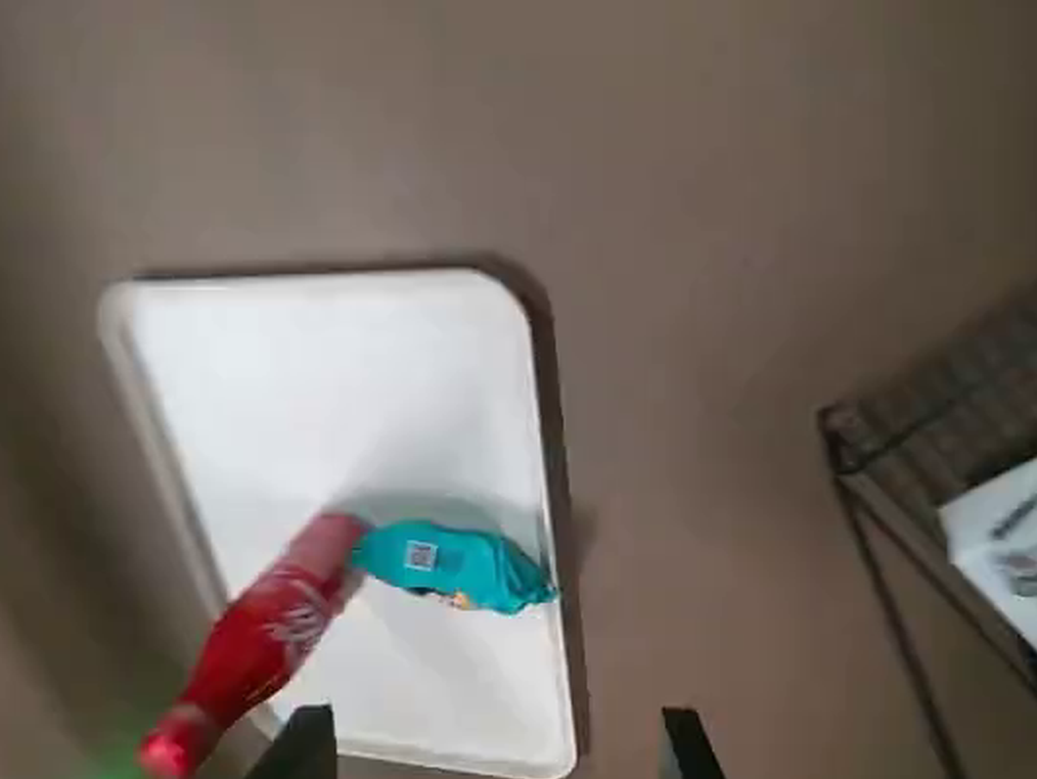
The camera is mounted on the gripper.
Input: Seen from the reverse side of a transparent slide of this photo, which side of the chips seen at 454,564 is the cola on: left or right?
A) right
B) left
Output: A) right
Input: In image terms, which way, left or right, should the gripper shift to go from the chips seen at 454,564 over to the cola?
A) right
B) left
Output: B) left
